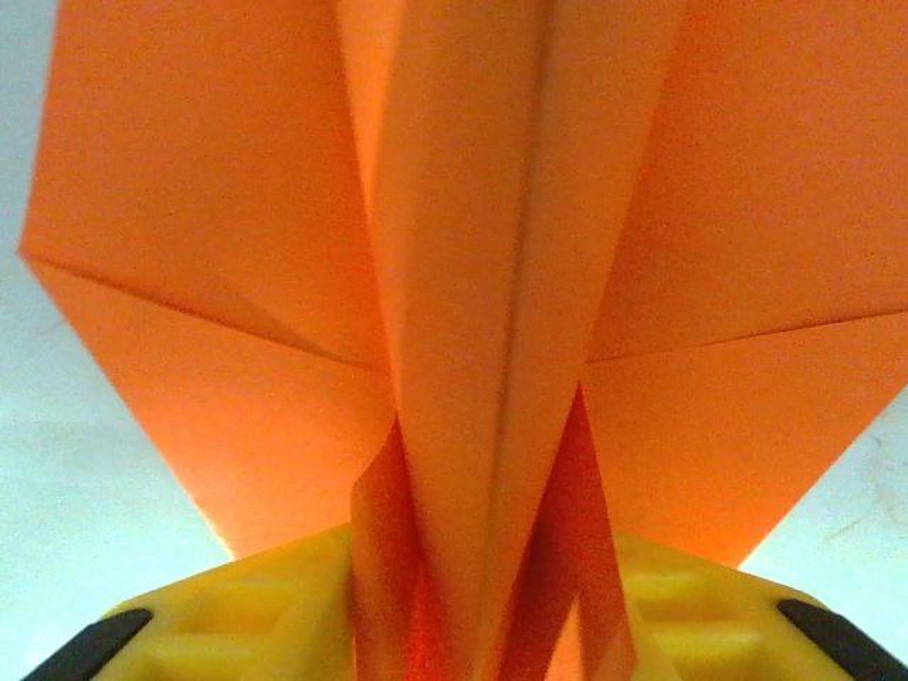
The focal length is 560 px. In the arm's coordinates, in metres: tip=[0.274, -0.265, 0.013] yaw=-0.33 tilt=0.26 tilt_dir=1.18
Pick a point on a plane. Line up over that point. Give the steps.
Plane: at (212, 212)
Spot straight below the gripper: (464, 547)
Error right in the picture ≈ -0.037 m
Error up in the picture ≈ 0.056 m
Picture right, in the arm's axes = (cos(yaw), sin(yaw)) = (cos(-0.33), sin(-0.33)) = (0.946, -0.324)
Picture up, in the arm's axes = (-sin(yaw), cos(yaw)) = (0.324, 0.946)
Move = error right × picture right + error up × picture up = -0.037 × (0.946, -0.324) + 0.056 × (0.324, 0.946) = (-0.017, 0.065) m
New position = tip + move = (0.274, -0.265) + (-0.017, 0.065) = (0.257, -0.200) m
Length of the move = √((-0.017)² + 0.065²) = 0.067 m
Already lined up (within 0.02 m)? 0.067 ≥ 0.02, so no
